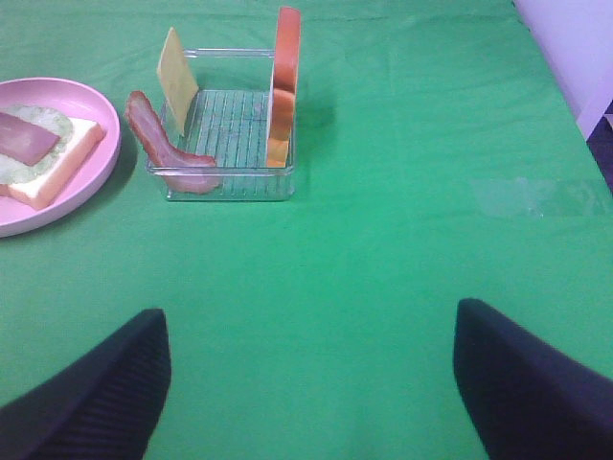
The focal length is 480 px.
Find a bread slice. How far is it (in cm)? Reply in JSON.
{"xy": [36, 194], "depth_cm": 43.5}
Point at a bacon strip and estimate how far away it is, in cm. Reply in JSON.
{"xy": [144, 120], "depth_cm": 42.3}
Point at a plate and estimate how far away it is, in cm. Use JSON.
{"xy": [75, 100], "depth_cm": 52.6}
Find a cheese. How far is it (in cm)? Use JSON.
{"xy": [177, 81], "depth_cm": 51.1}
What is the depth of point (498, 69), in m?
0.600
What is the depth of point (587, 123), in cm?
56.4
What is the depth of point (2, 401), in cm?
34.0
